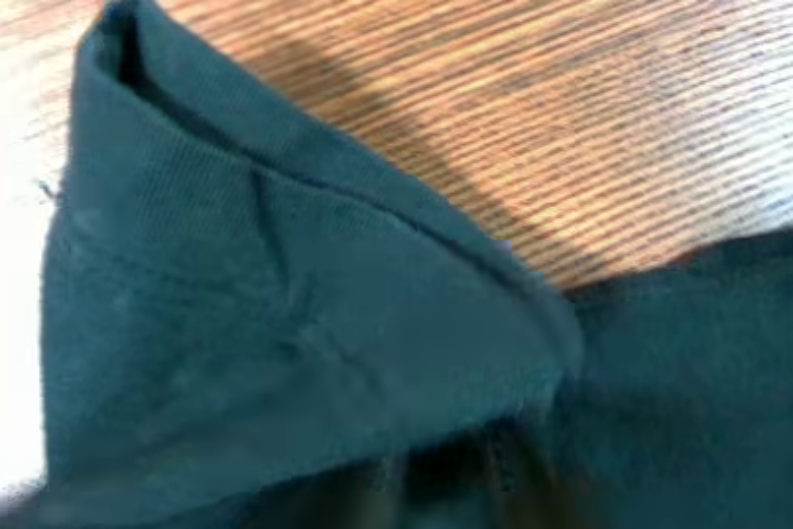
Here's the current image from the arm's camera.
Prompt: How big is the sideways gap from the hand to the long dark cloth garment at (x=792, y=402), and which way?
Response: right 62 mm

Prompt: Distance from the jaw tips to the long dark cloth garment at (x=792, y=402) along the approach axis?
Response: 17 mm

